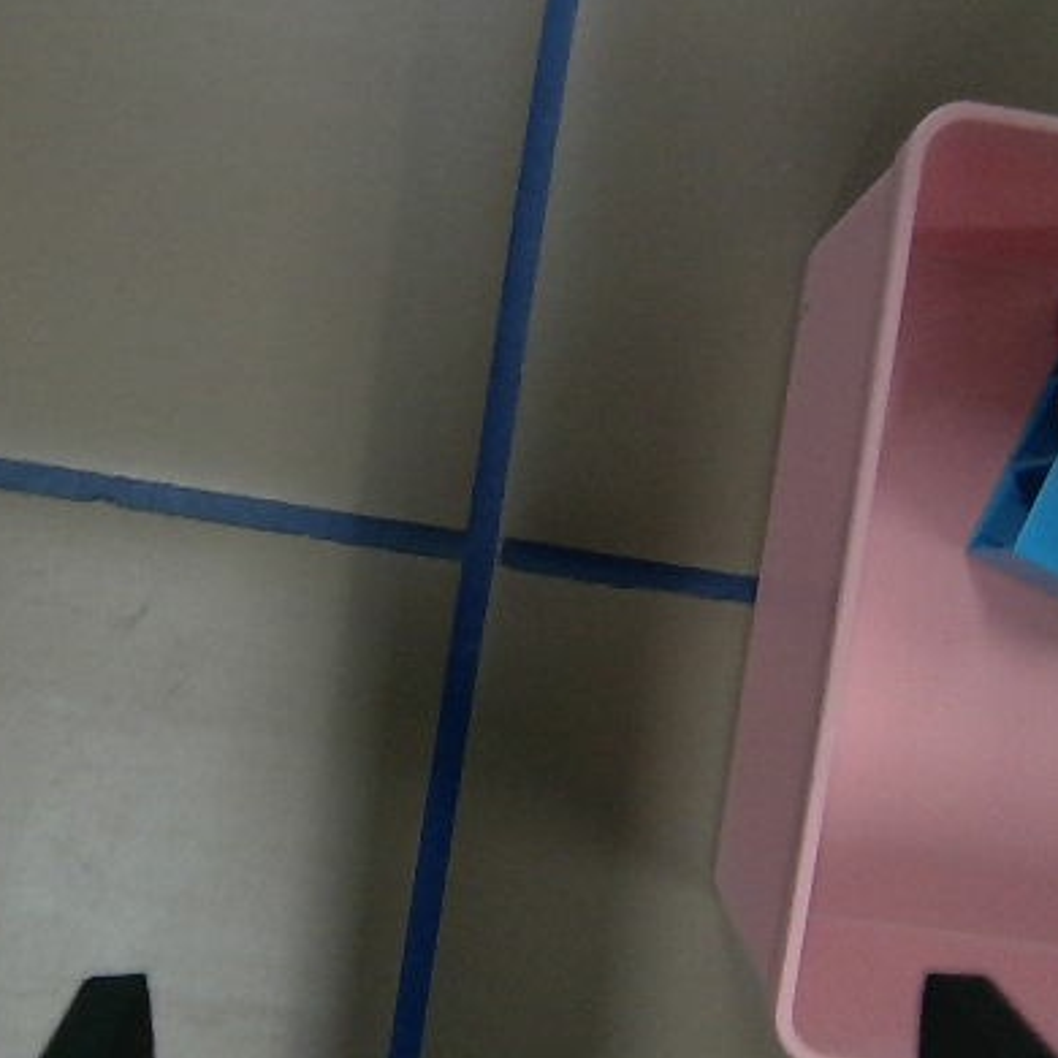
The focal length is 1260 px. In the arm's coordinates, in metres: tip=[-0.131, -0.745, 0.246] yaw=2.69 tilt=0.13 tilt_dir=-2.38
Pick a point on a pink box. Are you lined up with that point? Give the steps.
Pink box: at (977, 782)
Going straight down, the gripper lands at: (459, 724)
Gap right in the picture ≈ 0.168 m
Gap up in the picture ≈ -0.023 m
Picture right, in the arm's axes = (cos(yaw), sin(yaw)) = (cos(2.69), sin(2.69)) = (-0.900, 0.436)
Picture up, in the arm's axes = (-sin(yaw), cos(yaw)) = (-0.436, -0.900)
Move = gap right * picture right + gap up * picture up = 0.168 * (-0.900, 0.436) + (-0.023) * (-0.436, -0.900) = (-0.141, 0.094) m
New position = tip + move = (-0.131, -0.745) + (-0.141, 0.094) = (-0.272, -0.651) m
Distance to move = sqrt((-0.141)^2 + 0.094^2) = 0.169 m
Lined up (within 0.02 m)? 0.169 >= 0.02, so no
